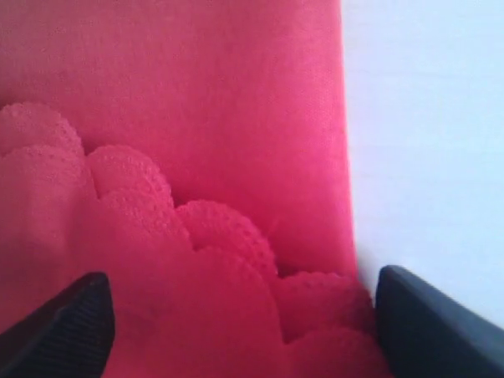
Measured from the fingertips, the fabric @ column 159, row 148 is 5 centimetres away.
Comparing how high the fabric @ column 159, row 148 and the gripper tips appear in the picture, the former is higher.
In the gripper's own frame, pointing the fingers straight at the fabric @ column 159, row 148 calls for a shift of 3 centimetres to the left and 4 centimetres up.
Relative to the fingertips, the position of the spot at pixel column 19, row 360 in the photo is lower.
